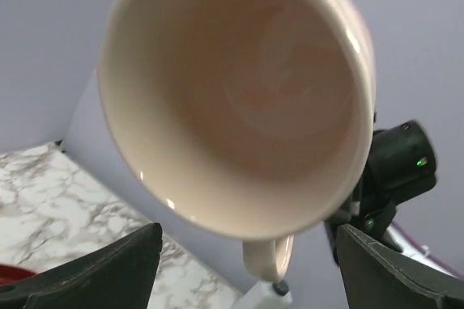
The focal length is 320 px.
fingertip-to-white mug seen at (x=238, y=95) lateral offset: Left: 0.2 in
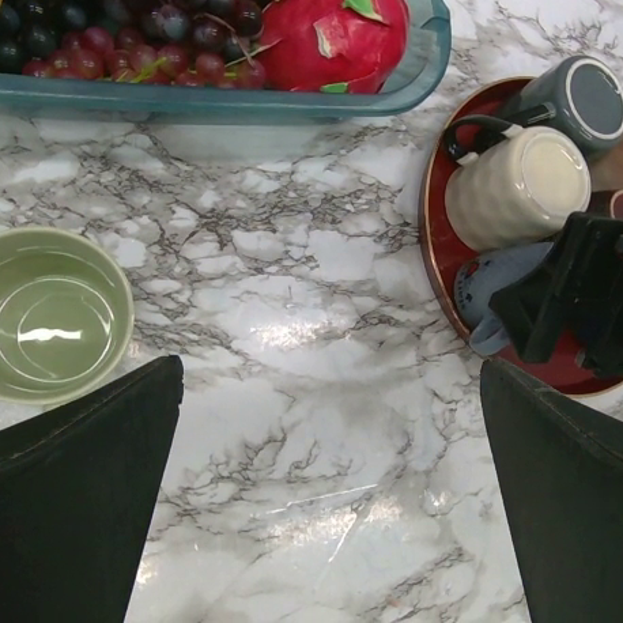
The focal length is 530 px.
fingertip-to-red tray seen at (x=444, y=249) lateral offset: Right: 3.4 in
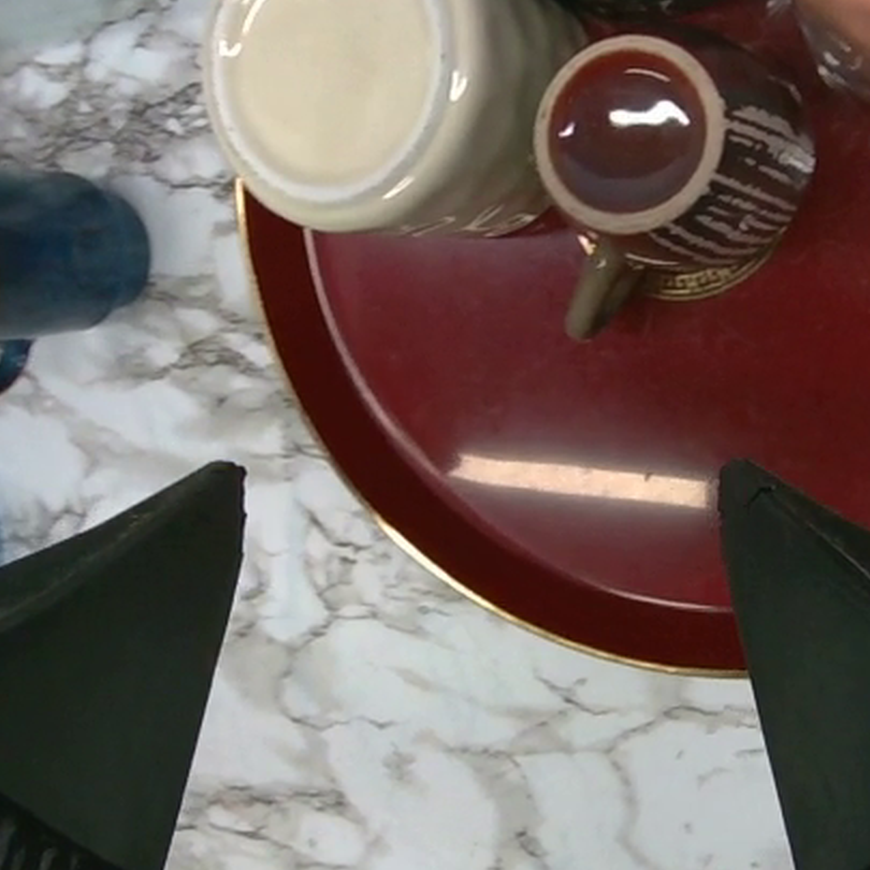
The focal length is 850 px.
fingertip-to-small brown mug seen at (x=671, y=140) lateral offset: Right: 1.6 in
